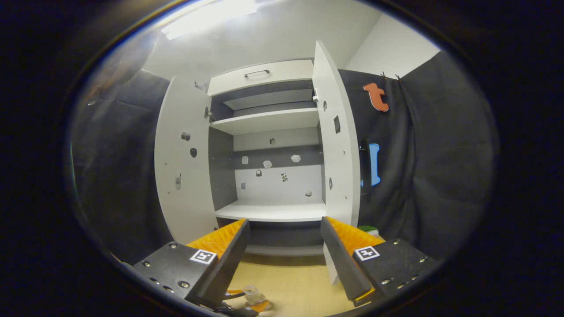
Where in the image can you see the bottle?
[251, 293]

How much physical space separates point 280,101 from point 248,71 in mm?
264

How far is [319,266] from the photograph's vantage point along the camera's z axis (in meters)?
0.49

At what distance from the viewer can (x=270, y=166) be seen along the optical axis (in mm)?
797

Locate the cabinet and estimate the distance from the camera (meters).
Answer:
(273, 176), 0.797 meters

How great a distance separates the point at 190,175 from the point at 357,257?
19.75 inches

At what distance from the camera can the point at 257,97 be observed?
0.63 meters

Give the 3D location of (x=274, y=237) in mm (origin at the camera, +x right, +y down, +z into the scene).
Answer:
(-47, 509, 725)

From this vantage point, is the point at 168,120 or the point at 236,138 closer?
the point at 168,120

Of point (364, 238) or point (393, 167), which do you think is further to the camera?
point (393, 167)

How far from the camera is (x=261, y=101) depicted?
697 mm

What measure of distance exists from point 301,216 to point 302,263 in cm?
30.6

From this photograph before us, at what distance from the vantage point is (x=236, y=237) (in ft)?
0.34

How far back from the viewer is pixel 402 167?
743 mm

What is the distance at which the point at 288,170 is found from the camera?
0.79 meters

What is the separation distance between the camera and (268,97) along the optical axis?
2.143 ft

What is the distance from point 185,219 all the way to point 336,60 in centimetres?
280.7

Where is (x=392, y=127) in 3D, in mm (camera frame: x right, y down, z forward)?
(776, -279, 745)

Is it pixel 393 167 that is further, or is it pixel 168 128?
pixel 393 167
